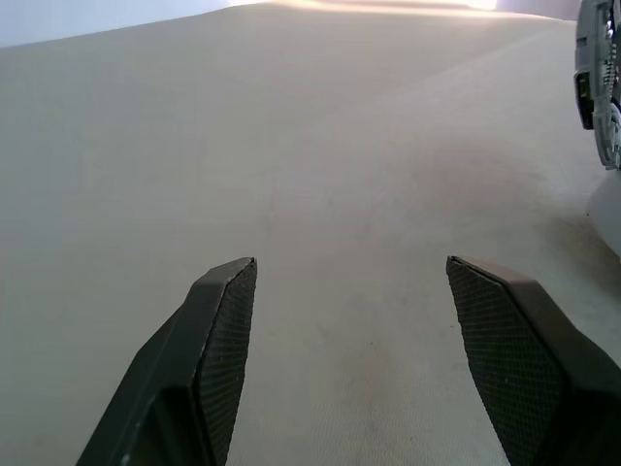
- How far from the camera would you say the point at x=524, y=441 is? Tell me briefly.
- About 2.6 inches from the camera.
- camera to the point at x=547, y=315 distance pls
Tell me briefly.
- Roughly 2.7 inches.
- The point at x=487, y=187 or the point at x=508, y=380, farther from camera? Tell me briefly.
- The point at x=487, y=187 sits farther back.
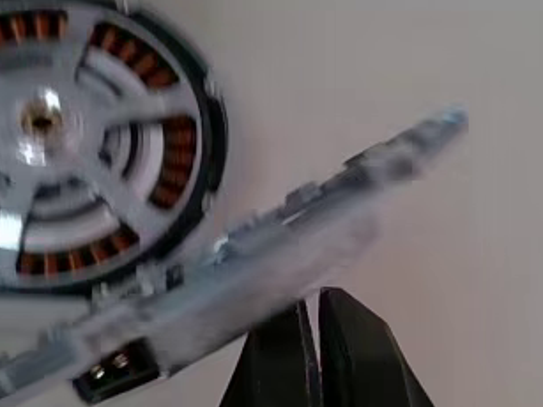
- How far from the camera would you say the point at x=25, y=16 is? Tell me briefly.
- About 7.2 inches from the camera.
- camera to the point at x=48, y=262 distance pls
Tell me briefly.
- Roughly 6.7 inches.
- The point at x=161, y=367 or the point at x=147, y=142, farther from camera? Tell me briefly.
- The point at x=147, y=142 sits farther back.
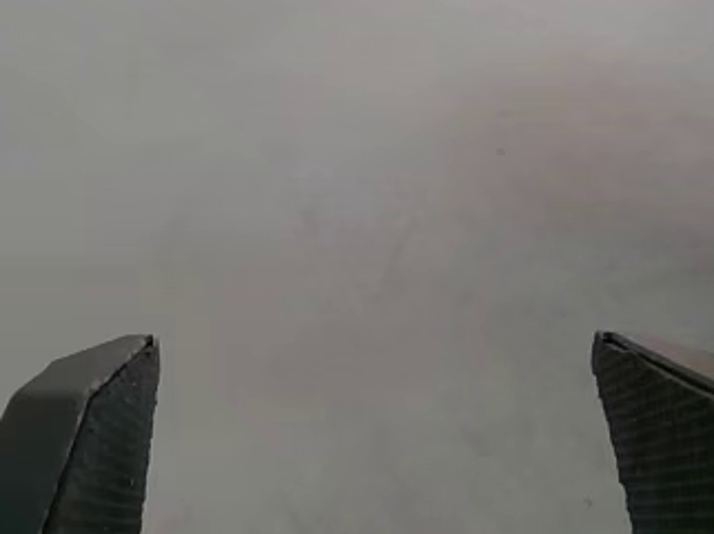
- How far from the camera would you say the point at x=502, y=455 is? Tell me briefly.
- About 6.5 inches from the camera.
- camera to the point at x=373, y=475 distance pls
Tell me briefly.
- Roughly 6.3 inches.
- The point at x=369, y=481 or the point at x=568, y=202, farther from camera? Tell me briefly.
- The point at x=568, y=202 sits farther back.
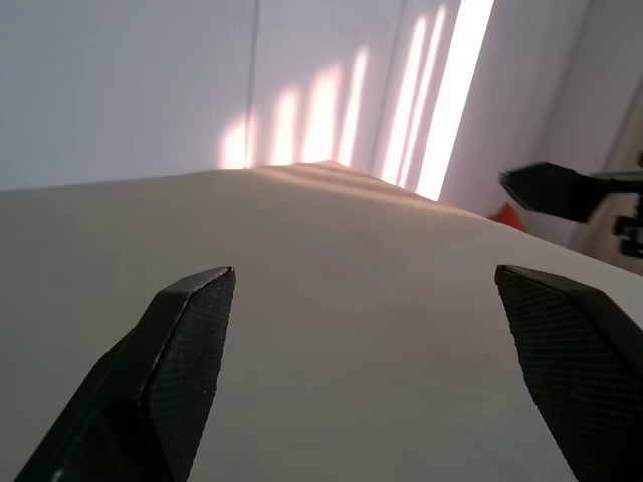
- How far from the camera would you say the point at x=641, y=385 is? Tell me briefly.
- About 2.3 inches from the camera.
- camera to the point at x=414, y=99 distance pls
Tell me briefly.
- Roughly 43.4 inches.
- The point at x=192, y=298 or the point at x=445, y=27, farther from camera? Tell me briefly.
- The point at x=445, y=27 sits farther back.
